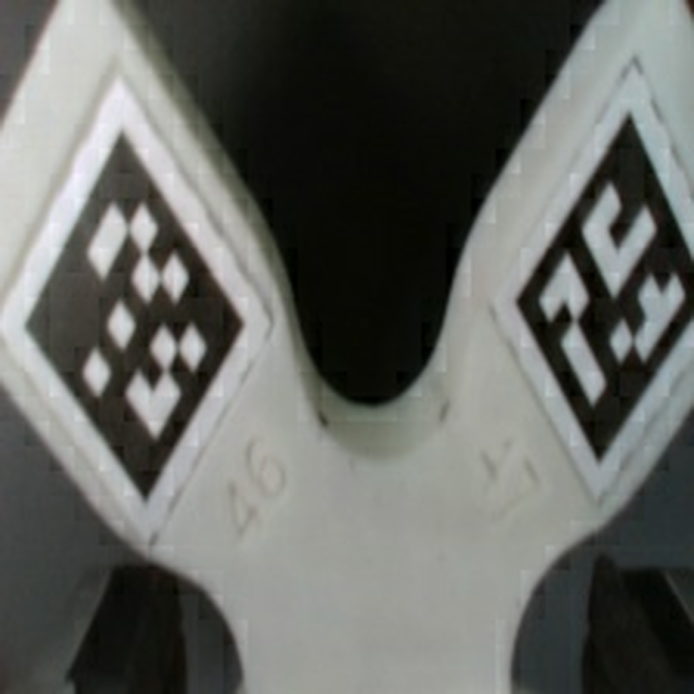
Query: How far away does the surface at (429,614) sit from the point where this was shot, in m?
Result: 0.074 m
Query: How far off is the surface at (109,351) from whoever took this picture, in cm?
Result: 6.4 cm
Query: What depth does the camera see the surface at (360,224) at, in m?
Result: 0.104 m
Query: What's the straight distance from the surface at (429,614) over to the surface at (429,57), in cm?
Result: 6.2 cm
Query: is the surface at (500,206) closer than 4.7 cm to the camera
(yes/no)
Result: no
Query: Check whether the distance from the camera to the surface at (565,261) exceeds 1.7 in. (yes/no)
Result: yes
